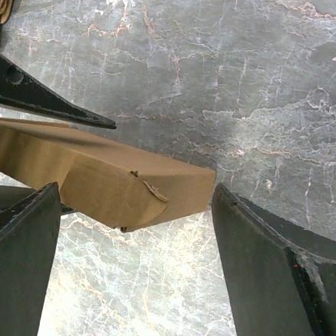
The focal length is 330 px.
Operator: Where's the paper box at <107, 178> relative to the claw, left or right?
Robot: left
